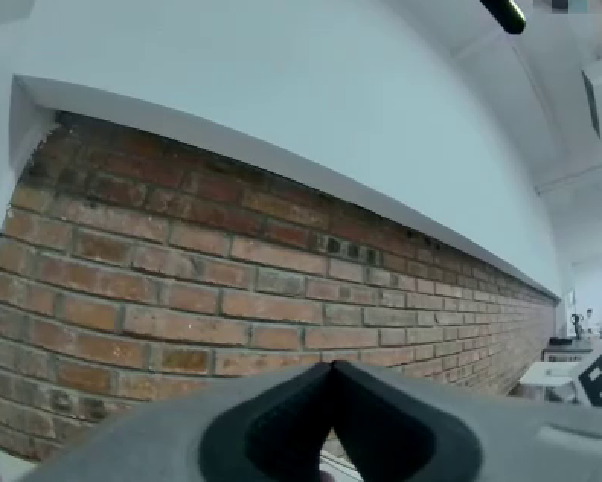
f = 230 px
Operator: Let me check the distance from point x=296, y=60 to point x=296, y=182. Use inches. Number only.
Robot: 12
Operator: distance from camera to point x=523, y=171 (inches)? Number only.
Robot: 74
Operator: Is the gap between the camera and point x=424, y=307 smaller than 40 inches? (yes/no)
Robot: yes
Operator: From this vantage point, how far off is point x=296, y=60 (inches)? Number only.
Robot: 19
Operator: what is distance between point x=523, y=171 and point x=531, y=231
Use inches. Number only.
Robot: 40
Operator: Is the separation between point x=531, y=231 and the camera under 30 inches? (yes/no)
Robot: no
